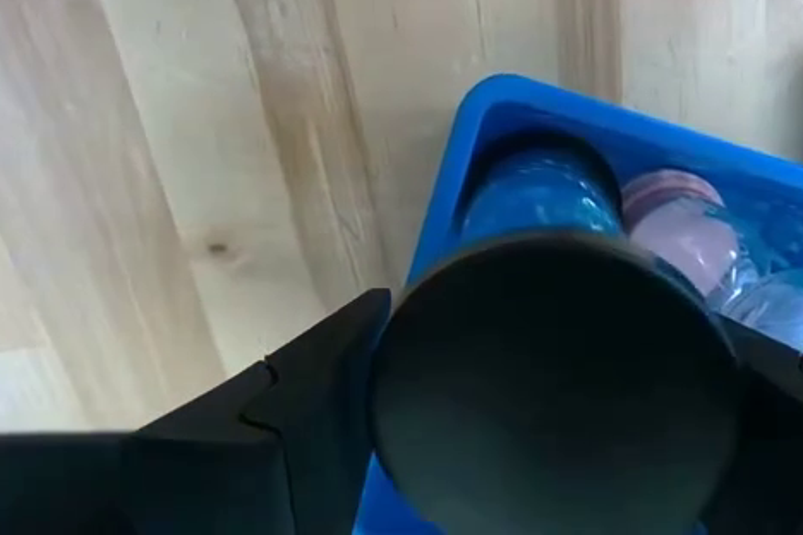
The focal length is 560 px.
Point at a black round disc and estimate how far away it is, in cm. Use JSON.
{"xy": [553, 407], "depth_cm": 7.1}
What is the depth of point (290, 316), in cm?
17.1
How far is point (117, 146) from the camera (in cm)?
14.7
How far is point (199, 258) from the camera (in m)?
0.161
